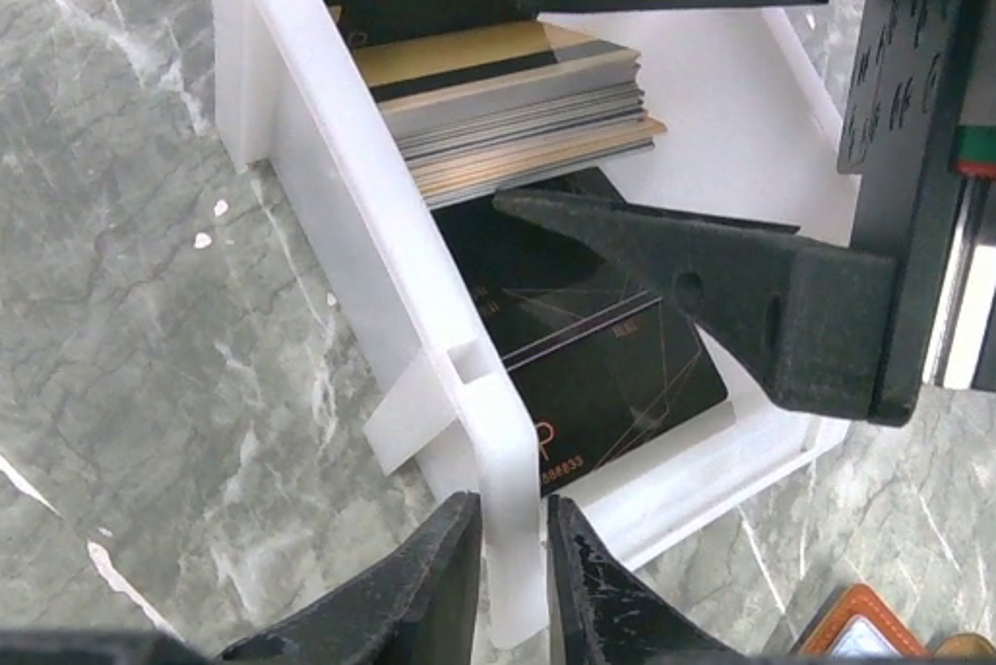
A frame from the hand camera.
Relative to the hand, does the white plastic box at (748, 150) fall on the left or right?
right
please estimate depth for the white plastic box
around 198 mm
